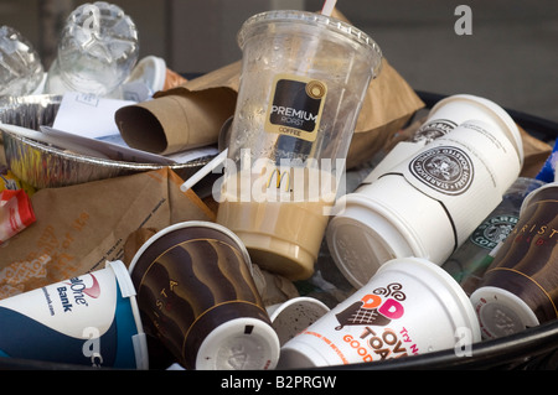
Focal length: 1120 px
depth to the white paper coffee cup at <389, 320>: 67.2 centimeters
